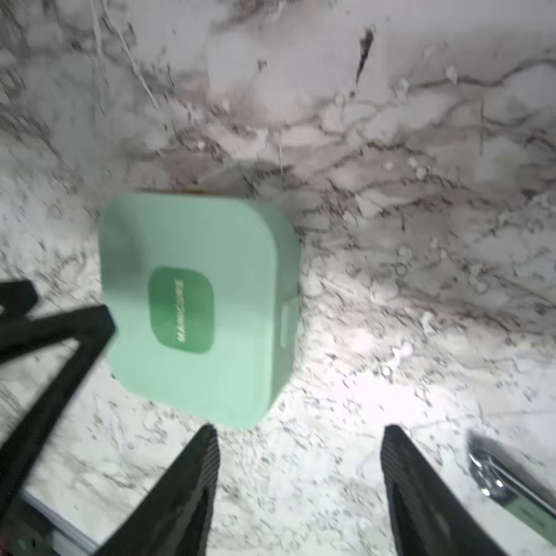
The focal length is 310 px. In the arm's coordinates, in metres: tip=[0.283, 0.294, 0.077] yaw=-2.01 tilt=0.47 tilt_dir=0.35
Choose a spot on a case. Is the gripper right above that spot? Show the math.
Case: pixel (199, 304)
Going straight down, the gripper lands at: (349, 358)
Offset right in the picture ≈ -0.063 m
Offset up in the picture ≈ 0.029 m
Picture right, in the arm's axes = (cos(yaw), sin(yaw)) = (cos(-2.01), sin(-2.01)) = (-0.425, -0.905)
Picture up, in the arm's axes = (-sin(yaw), cos(yaw)) = (0.905, -0.425)
Move = offset right · picture right + offset up · picture up = -0.063 · (-0.425, -0.905) + 0.029 · (0.905, -0.425) = (0.053, 0.045) m
New position = tip + move = (0.283, 0.294) + (0.053, 0.045) = (0.336, 0.339) m
Length of the move = √(0.053² + 0.045²) = 0.070 m
Lined up (within 0.02 m)? 0.070 ≥ 0.02, so no
